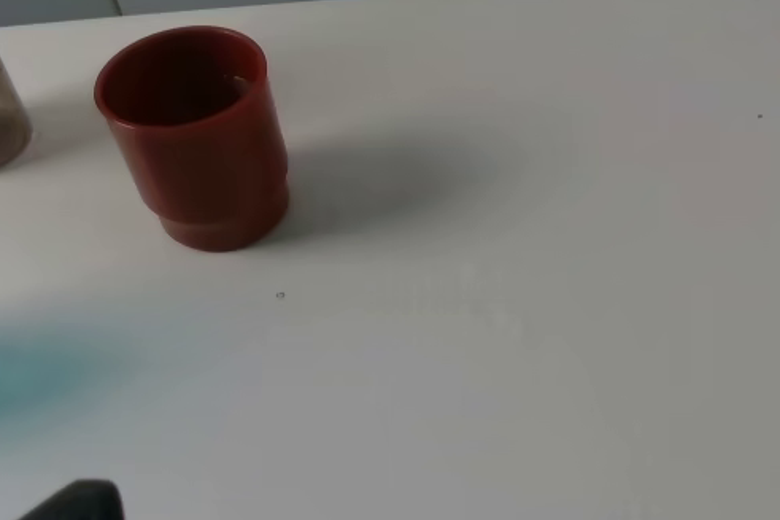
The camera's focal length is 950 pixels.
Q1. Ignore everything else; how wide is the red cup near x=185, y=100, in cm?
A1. Around 7.4 centimeters, I'd say.

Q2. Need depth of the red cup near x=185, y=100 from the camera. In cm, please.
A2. It's 50.2 centimeters away.

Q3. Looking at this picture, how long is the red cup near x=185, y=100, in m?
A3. I'd say 0.113 meters.

